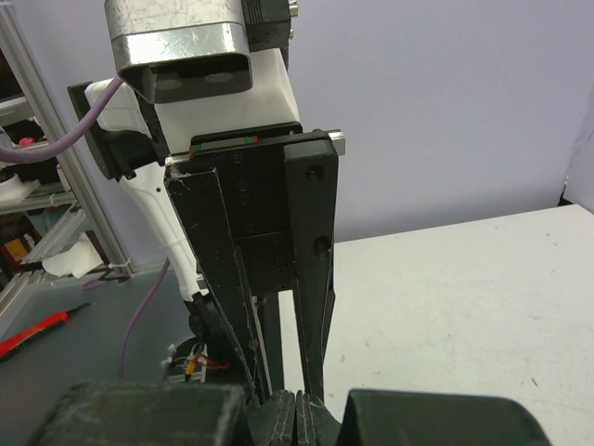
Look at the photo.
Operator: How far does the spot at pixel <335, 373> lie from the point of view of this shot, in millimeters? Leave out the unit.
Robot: 540
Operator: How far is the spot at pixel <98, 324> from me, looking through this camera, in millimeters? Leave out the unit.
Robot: 703
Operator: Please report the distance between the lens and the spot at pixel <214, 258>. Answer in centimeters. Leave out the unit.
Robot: 15.2
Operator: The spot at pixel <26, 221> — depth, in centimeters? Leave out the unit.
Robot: 147.8
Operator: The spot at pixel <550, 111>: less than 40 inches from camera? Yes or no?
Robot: yes
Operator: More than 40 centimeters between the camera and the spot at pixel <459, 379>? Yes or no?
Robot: yes
